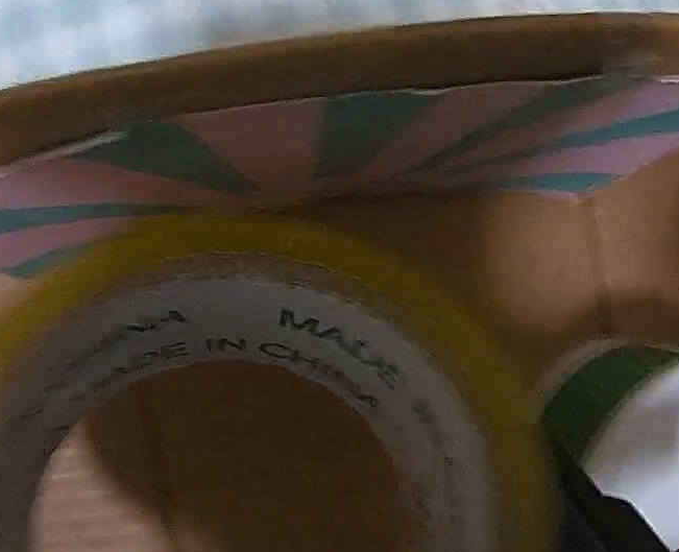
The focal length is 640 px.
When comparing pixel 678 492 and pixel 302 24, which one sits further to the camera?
pixel 302 24

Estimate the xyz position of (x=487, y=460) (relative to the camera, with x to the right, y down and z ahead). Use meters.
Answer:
(0.019, 0.023, 0.078)

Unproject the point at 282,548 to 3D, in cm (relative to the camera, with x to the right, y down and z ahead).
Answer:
(-1.3, 7.2, 15.9)

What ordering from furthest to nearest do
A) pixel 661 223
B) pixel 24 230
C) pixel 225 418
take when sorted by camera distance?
pixel 661 223 > pixel 225 418 > pixel 24 230

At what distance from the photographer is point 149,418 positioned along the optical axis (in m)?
0.152

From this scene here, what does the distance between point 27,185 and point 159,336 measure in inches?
1.12

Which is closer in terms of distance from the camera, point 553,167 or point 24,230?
point 24,230

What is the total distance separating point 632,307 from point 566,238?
0.105ft

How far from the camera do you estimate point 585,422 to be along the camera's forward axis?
0.433 feet

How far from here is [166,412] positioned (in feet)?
0.502

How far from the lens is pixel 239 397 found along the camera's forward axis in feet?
0.516

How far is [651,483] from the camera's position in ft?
0.407

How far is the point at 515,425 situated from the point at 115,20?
13.9 centimetres

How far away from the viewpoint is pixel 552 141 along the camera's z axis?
0.118 metres

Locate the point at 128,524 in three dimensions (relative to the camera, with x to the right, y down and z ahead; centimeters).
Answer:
(-5.2, 6.5, 15.0)

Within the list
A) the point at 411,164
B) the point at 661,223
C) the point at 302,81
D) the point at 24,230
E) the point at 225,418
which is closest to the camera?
the point at 302,81

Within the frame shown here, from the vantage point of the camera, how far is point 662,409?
12.5cm

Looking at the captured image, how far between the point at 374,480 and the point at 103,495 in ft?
0.232

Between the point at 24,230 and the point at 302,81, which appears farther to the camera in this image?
the point at 24,230

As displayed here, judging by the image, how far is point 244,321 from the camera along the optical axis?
8.8 cm

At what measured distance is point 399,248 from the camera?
6.43 inches

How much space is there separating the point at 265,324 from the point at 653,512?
10.1 cm
